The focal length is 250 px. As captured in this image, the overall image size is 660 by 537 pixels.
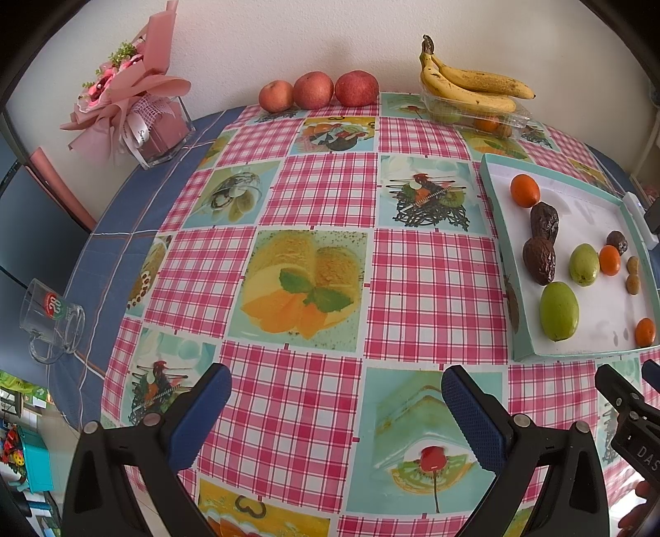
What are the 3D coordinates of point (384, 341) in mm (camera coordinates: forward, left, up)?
(194, -40, -40)

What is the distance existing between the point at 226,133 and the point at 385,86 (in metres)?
0.332

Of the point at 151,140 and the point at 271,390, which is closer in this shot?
the point at 271,390

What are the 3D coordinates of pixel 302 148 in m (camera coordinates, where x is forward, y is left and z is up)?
(0.316, 0.045, 0.200)

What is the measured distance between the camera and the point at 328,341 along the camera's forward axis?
7.89 inches

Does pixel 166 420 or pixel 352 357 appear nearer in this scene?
pixel 166 420

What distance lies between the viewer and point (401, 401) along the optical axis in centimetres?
17.1

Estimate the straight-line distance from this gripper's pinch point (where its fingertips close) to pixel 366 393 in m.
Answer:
0.068

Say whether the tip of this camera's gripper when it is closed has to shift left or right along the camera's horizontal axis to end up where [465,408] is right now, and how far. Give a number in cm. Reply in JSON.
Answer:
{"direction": "right", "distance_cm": 4.9}

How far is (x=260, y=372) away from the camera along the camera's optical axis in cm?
19.5

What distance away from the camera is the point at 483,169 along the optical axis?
9.13 inches

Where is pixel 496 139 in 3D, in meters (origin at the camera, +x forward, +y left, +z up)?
(0.291, -0.261, 0.242)

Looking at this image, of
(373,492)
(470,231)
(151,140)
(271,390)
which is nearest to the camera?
(373,492)

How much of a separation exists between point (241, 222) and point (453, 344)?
0.253 meters

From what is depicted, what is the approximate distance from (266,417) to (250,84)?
0.630m

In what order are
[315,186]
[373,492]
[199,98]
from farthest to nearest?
[199,98] → [315,186] → [373,492]

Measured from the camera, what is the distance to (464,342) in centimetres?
18.4

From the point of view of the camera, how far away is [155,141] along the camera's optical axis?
0.353 m

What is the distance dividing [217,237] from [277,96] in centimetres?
32.0

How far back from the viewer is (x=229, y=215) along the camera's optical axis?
0.280 metres

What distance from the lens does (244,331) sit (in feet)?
0.699

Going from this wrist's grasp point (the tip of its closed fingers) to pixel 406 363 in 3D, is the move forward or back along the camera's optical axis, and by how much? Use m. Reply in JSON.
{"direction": "forward", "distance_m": 0.054}

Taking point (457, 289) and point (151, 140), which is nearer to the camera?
point (457, 289)

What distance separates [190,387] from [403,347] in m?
0.192

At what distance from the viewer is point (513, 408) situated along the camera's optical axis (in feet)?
0.498

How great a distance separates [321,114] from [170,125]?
31.9 cm

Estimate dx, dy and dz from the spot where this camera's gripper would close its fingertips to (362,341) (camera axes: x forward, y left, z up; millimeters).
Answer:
(66, -23, -6)
